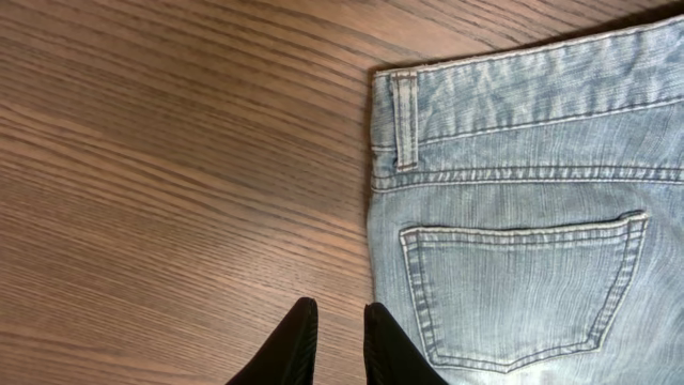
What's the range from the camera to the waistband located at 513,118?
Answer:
about 0.196m
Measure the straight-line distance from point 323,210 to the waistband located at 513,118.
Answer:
about 0.123m
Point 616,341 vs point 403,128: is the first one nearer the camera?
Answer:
nope
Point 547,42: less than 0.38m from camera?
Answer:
yep
